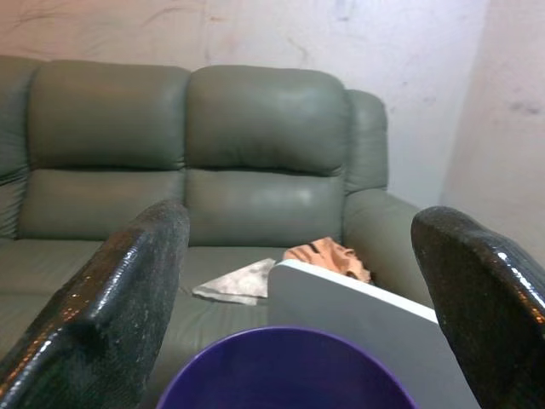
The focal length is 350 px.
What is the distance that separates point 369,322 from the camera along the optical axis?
50.1cm

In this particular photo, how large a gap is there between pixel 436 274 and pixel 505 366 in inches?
1.04

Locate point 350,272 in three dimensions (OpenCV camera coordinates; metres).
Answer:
(0.199, 0.185, 0.871)

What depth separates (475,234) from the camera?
7.4 cm

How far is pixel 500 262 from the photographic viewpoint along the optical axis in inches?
2.58

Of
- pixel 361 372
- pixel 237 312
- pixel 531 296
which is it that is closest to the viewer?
pixel 531 296

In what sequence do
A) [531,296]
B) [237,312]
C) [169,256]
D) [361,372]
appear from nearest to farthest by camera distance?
[531,296]
[169,256]
[361,372]
[237,312]

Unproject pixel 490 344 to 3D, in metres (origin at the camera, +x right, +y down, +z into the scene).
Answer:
(0.043, 0.029, 0.068)

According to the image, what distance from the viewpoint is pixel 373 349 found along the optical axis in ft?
1.648

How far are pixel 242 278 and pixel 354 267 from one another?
0.291m

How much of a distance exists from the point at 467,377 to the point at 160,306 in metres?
0.070

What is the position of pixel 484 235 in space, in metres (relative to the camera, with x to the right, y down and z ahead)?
(0.045, 0.008, 0.073)

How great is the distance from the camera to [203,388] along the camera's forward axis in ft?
1.469

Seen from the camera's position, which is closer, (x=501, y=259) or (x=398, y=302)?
(x=501, y=259)

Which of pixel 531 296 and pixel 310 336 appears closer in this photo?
pixel 531 296

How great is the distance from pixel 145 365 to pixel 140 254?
2.4 centimetres

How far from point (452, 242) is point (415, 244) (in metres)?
0.022

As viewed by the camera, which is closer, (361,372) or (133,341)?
(133,341)

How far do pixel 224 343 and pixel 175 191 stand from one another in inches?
29.57

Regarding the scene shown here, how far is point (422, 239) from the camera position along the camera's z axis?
0.095m

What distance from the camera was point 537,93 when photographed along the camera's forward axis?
41.12 inches

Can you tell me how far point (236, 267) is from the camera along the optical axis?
0.953 m

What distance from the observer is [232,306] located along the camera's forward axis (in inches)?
31.64
